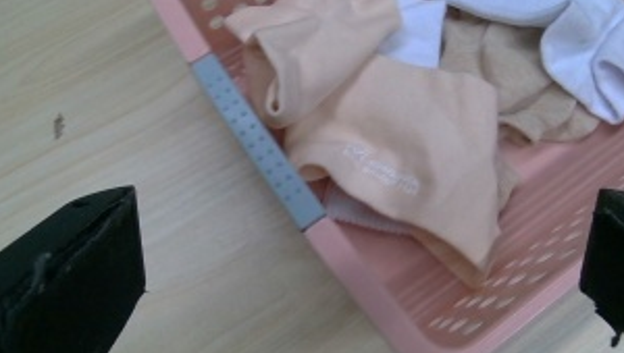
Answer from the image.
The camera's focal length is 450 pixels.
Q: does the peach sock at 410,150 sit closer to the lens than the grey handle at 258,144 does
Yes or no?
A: No
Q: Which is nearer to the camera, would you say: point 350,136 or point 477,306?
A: point 477,306
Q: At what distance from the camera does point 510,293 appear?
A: Somewhere near 168 mm.
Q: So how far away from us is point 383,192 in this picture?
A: About 208 mm.
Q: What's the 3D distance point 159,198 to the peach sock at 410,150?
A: Somewhere around 137 mm.
